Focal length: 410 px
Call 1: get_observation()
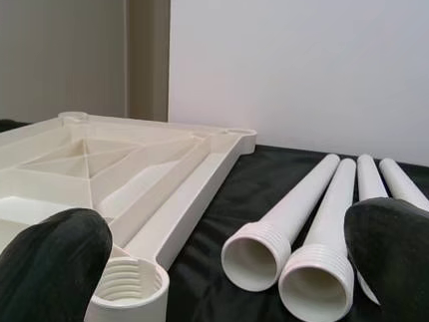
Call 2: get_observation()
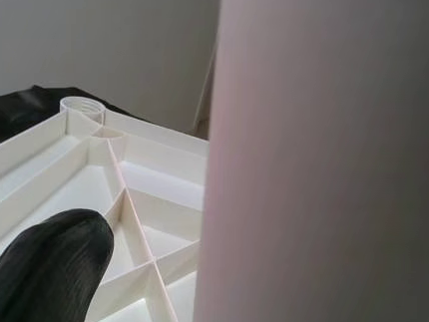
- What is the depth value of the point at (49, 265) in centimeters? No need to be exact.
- Around 7 cm.
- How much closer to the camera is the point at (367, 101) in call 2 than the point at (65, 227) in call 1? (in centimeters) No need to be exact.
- 3 cm.
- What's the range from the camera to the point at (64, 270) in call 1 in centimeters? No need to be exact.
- Around 7 cm.
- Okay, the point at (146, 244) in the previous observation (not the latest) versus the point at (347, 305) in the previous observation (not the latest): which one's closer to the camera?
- The point at (347, 305) in the previous observation (not the latest).
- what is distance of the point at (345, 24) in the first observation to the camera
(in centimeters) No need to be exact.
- Around 60 cm.
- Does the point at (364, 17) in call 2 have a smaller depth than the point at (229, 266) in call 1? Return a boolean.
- True
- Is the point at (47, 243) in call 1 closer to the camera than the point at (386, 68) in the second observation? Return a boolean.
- False
